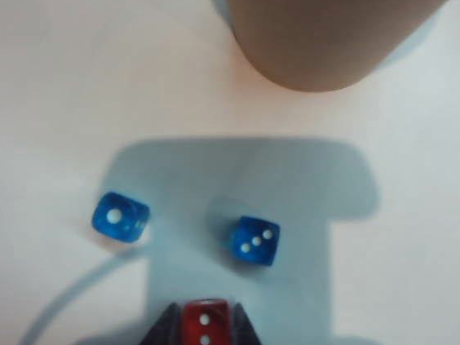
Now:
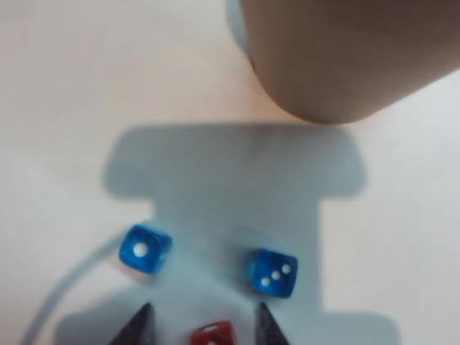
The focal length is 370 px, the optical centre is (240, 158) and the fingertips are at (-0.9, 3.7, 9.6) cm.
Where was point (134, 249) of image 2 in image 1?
[107, 216]
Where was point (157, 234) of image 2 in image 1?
[133, 202]
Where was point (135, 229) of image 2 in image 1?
[109, 195]
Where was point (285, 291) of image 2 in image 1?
[267, 259]
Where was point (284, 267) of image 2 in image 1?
[265, 232]
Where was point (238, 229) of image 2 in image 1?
[219, 199]
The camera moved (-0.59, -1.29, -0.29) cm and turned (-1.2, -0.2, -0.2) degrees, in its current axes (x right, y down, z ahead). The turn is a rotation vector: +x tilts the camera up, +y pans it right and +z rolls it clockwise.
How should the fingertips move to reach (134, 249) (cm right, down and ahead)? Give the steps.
Match in image 1: (107, 216)
Lens distortion: small
Corrected for the turn = (107, 216) rotated by (1.2, 0.2, 0.2) degrees = (109, 208)
Disparity in y = 208 − 249 = -41 px
Pixels from centre = 208 − 158 = 50 px
Depth = (focal length × move down − pixels from centre × move ahead) ÷ disparity = (370 × (-1.29) − 50 × (-0.29)) ÷ (-41) = (-477.3 − (-14.5)) ÷ (-41) = -462.8 ÷ (-41) = 11.3 cm
Right of the camera = (x − centre x) × depth ÷ focal length = (134 − 240) × 11.3 ÷ 370 = -3.2 cm
Down from the camera = (y − centre y) × depth ÷ focal length = (249 − 158) × 11.3 ÷ 370 = 2.8 cm
From the fingertips = (right, down, depth) − fingertips = (-3.2, 2.8, 11.3) − (-0.9, 3.7, 9.6) = (-2.3, -0.9, 1.7) cm
If I closed now, would that point be between the fingertips? no
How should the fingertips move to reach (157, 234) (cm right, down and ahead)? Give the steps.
Match in image 1: (133, 202)
Lens distortion: small
Corrected for the turn = (133, 202) rotated by (1.2, 0.2, 0.2) degrees = (134, 194)
Disparity in y = 194 − 234 = -40 px
Pixels from centre = 194 − 158 = 36 px
Depth = (focal length × move down − pixels from centre × move ahead) ÷ disparity = (370 × (-1.29) − 36 × (-0.29)) ÷ (-40) = (-477.3 − (-10.44)) ÷ (-40) = -466.86 ÷ (-40) = 11.7 cm
Right of the camera = (x − centre x) × depth ÷ focal length = (157 − 240) × 11.7 ÷ 370 = -2.6 cm
Down from the camera = (y − centre y) × depth ÷ focal length = (234 − 158) × 11.7 ÷ 370 = 2.4 cm
From the fingertips = (right, down, depth) − fingertips = (-2.6, 2.4, 11.7) − (-0.9, 3.7, 9.6) = (-1.7, -1.3, 2.1) cm
If I closed now, would that point be between the fingertips? no
